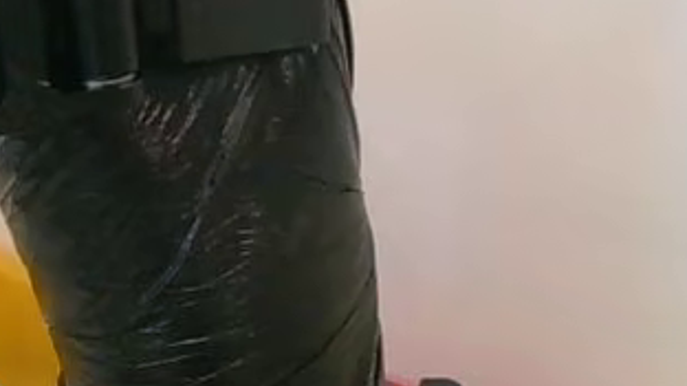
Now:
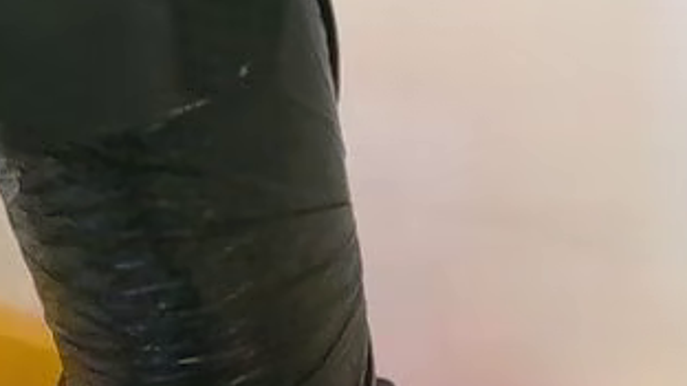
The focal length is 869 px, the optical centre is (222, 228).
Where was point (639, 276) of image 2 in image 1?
out of view
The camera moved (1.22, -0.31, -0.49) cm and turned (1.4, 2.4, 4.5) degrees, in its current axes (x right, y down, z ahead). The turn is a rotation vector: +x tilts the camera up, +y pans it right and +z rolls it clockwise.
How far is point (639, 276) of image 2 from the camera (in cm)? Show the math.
Match in image 1: out of view, so can't triangulate
Depth by eye ~ 29.9 cm
